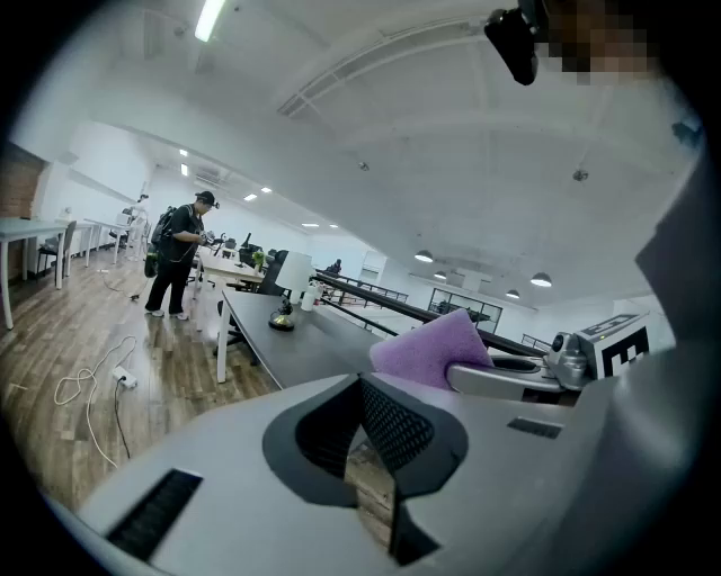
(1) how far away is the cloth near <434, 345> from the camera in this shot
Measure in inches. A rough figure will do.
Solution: Estimated at 6 in.
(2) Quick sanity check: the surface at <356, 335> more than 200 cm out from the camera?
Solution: No.
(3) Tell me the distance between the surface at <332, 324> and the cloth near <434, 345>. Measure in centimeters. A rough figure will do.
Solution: My estimate is 100 cm.
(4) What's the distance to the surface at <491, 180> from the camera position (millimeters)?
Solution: Somewhere near 2286 mm.
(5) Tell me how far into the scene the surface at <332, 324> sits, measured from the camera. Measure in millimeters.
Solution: Roughly 1106 mm from the viewpoint.
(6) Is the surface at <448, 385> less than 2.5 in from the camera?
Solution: No.
